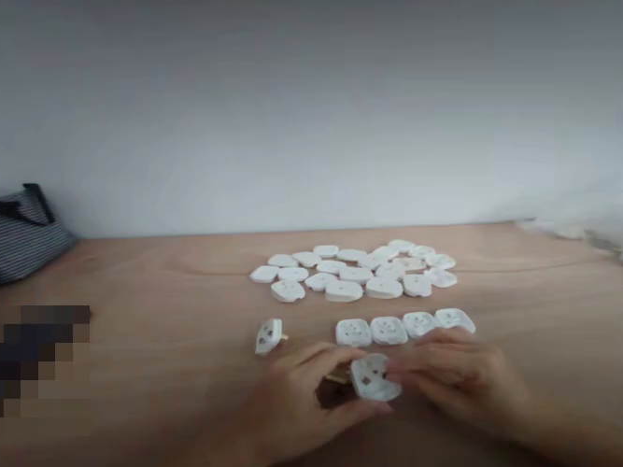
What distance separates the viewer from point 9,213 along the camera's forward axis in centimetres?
56.0

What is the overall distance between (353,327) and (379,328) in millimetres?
30

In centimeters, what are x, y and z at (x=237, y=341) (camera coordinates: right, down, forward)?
(-8.2, 16.5, 36.3)

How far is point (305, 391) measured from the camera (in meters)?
0.228

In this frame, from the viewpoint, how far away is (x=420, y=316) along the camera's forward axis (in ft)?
1.195

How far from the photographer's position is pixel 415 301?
395mm

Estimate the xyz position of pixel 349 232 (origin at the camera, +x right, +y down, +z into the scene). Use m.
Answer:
(0.083, -0.003, 0.634)

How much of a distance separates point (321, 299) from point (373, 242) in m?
0.212

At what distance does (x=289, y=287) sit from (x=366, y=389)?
8.50 inches

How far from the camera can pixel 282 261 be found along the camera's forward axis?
20.76 inches

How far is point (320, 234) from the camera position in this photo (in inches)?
25.08

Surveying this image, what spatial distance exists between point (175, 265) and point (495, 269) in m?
0.538

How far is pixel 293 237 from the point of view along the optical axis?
63.7cm

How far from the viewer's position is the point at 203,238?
2.199ft

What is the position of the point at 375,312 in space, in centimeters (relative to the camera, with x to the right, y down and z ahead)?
(8.2, 13.3, 38.1)

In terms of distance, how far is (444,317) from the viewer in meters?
0.359
